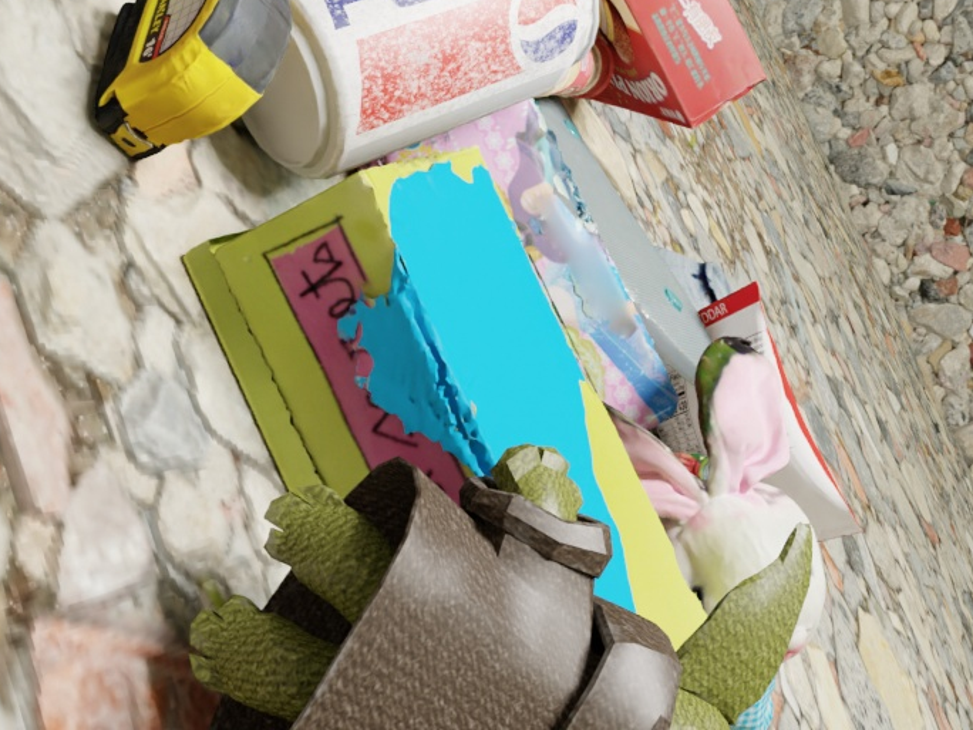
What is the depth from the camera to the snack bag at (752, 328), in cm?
75.5
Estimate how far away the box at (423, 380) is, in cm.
46.3
